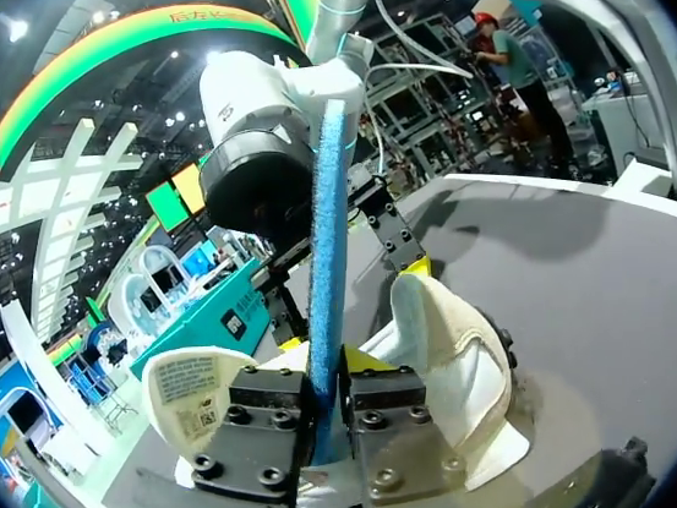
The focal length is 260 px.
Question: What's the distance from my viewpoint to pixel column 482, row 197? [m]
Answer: 0.452

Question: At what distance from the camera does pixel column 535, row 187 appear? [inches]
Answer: 13.1

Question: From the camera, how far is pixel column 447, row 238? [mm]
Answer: 405

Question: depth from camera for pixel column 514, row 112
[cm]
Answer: 199.3

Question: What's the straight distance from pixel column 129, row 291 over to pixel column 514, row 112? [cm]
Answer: 767.3

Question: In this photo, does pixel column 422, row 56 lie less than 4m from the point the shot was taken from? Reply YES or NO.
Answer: YES

